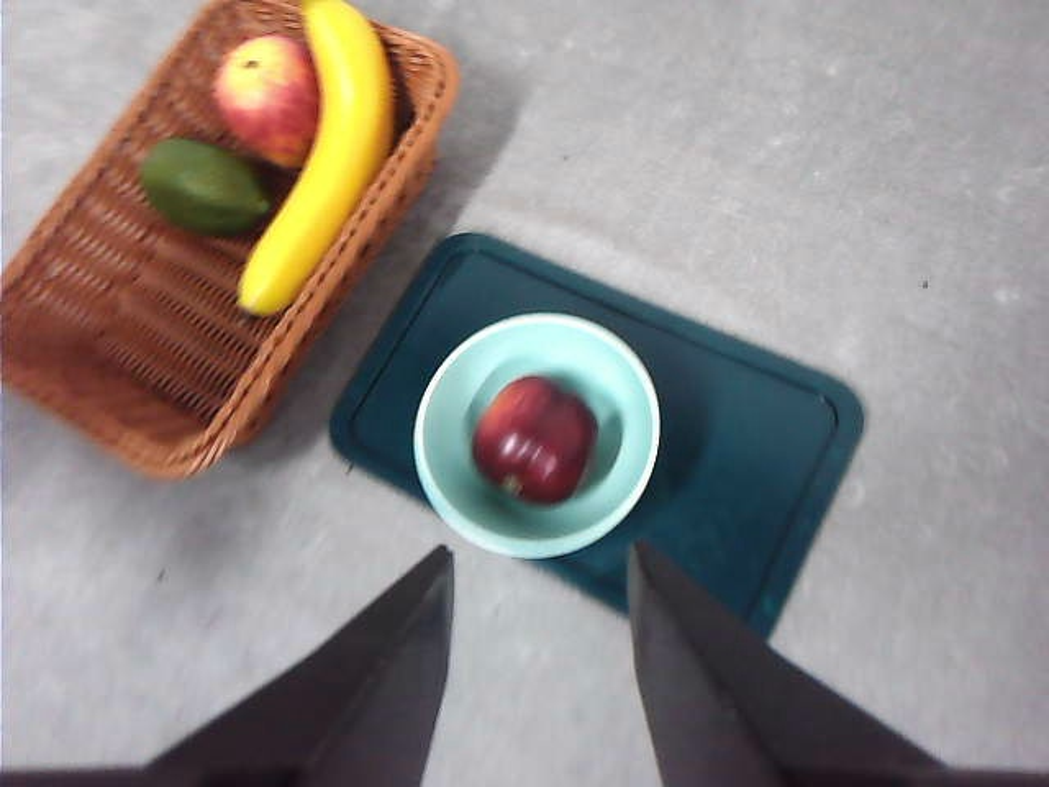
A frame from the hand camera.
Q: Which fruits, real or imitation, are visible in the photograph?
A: A yellow banana, a dark red apple, a red-and-yellow round fruit and a dark green oval fruit.
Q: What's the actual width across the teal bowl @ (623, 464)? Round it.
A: 5 inches
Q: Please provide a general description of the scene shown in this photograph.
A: A brown woven basket holding several pieces of fruit or imitation fruit stands on a grey surface. Beside it, a pale teal bowl containing a dark red apple rests on a dark teal tray. The two dark fingers of a gripper extend into view from the bottom edge.
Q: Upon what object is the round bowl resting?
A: On a dark teal tray.
